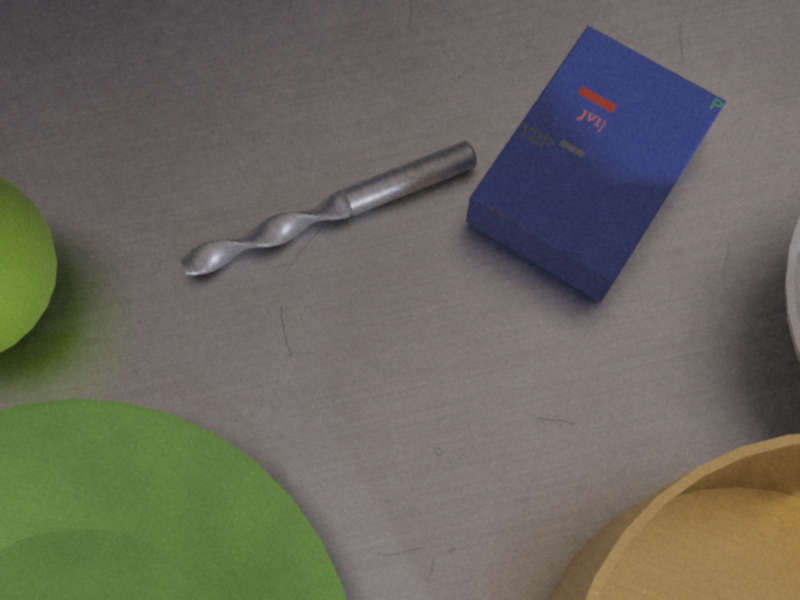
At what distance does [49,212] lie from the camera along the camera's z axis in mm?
412

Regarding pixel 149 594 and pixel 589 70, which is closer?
pixel 149 594

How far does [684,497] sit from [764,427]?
1.77 inches

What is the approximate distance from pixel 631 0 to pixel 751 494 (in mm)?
224

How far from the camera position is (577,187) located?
0.39m

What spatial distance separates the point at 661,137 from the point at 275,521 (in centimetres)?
21.3

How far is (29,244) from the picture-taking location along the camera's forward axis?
354 mm

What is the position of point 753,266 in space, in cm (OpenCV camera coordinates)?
(14.7, -1.4, 40.4)

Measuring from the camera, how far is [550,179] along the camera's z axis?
0.39 m

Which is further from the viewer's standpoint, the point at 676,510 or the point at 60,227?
the point at 60,227

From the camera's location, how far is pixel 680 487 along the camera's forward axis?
0.28 m

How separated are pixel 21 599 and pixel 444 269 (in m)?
0.21

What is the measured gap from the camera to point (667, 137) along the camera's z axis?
39.2 centimetres

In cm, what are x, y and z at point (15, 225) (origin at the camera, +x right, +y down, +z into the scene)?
(-13.9, -2.7, 35.1)

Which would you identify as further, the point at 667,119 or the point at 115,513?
the point at 667,119

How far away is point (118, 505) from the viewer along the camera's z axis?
0.37 meters

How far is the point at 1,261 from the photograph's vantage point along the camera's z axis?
1.126ft
